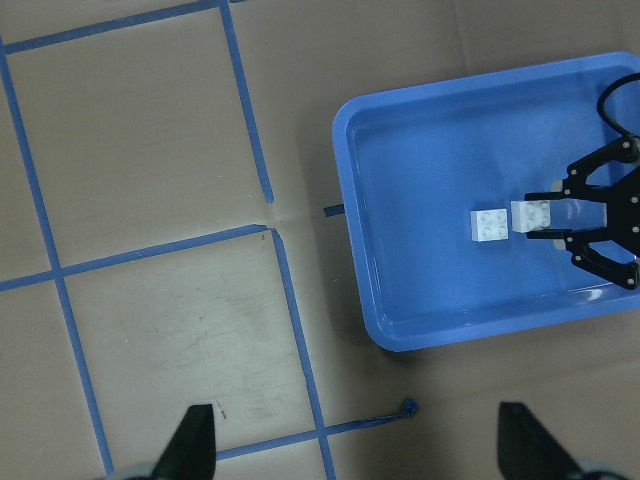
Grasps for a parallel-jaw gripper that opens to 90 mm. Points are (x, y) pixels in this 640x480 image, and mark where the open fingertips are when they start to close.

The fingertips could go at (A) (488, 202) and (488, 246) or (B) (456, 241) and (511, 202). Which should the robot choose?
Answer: A

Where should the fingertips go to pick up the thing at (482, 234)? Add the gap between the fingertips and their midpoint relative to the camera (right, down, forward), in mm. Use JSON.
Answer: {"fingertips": [[481, 195], [484, 253]], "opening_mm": 63, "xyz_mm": [173, -18, 500]}

